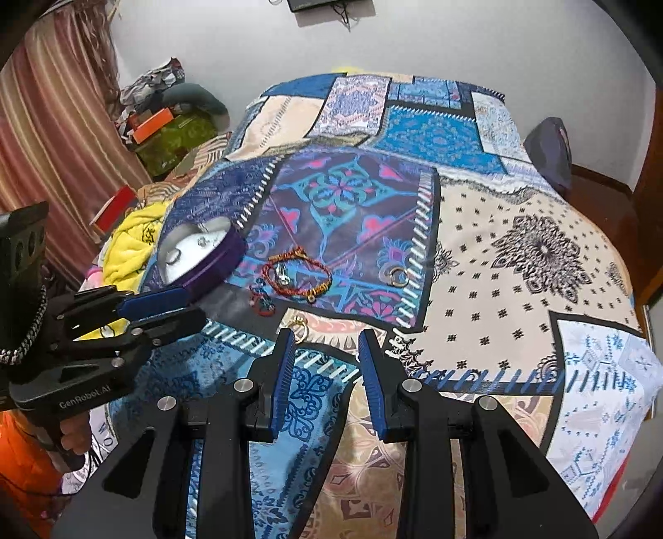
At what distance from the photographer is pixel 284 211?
27.6 centimetres

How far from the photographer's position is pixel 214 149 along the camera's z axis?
0.95 meters

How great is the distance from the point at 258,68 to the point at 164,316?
1635mm

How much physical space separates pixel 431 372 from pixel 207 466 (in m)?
0.13

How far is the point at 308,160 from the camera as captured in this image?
1.016 ft

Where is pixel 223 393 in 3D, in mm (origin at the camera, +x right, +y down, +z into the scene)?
(-32, 38, 72)

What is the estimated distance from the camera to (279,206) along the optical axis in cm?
28.3

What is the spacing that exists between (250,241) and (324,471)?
23.3 cm

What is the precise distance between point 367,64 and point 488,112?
0.91m

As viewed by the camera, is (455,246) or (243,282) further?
(243,282)

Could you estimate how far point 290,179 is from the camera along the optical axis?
29.5 cm

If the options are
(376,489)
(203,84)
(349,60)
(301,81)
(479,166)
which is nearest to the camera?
(376,489)

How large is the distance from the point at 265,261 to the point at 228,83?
167.3 centimetres

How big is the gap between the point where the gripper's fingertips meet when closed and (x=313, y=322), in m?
0.07

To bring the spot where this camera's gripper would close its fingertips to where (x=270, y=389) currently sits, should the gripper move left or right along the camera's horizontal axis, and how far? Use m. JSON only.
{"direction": "left", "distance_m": 0.019}

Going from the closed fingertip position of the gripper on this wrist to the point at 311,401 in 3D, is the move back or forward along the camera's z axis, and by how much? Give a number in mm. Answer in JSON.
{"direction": "forward", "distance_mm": 33}

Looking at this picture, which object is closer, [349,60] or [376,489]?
[376,489]

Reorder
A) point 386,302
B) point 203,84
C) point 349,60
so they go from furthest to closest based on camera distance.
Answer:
point 203,84, point 349,60, point 386,302

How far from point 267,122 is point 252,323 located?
0.57 m

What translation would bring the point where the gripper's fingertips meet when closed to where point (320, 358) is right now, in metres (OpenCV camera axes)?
(-0.003, 0.024, 0.049)

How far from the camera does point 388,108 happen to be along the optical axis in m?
0.51

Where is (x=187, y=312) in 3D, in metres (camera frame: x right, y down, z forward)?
(-0.085, 0.024, 0.143)

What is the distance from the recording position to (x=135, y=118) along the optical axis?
3.546 feet

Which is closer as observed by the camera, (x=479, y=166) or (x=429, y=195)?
(x=429, y=195)

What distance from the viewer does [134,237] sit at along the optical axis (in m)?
0.48

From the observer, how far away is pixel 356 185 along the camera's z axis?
0.27 metres

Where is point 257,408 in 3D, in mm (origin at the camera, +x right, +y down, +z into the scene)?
(-21, 42, 71)
